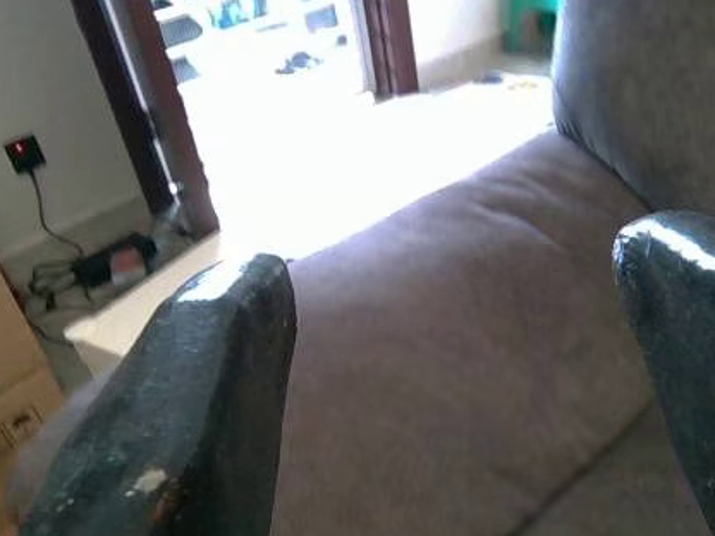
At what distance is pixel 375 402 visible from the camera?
1.430 ft

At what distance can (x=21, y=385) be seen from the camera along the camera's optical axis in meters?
1.05

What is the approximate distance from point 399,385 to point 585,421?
150mm

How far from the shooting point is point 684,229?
3.31 inches

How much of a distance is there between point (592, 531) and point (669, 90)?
0.37 metres

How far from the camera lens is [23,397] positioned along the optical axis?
1.06m

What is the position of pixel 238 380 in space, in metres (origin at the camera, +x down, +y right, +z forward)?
(0.011, -0.011, 0.066)

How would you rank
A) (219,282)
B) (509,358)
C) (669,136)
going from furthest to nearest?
(669,136) → (509,358) → (219,282)

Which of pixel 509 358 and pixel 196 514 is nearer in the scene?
pixel 196 514

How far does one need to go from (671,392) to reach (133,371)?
64mm

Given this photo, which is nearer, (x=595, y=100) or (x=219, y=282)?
(x=219, y=282)

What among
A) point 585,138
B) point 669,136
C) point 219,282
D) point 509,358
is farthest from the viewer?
point 585,138

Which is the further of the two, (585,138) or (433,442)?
(585,138)

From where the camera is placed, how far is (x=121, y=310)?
977 millimetres

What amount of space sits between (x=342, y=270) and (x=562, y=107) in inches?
12.34

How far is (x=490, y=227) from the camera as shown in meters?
0.57

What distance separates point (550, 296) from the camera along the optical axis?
0.53 meters

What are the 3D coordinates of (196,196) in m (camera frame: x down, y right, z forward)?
(-0.111, -0.251, 1.110)

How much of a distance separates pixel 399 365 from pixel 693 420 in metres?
0.38

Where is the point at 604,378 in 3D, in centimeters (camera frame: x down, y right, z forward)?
(8.3, 18.6, 51.4)

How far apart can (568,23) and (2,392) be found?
90.9cm

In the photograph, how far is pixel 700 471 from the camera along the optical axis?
0.256 feet

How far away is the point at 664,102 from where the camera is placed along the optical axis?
581 millimetres
